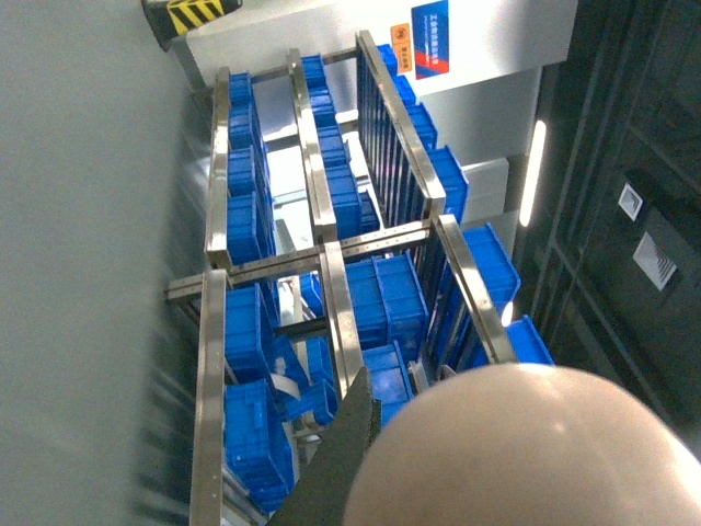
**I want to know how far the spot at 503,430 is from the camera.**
Approx. 7.1 centimetres.

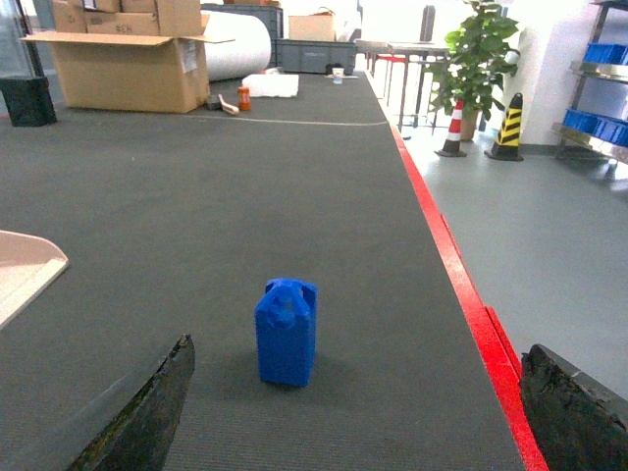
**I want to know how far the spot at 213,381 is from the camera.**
Approx. 35.6 centimetres.

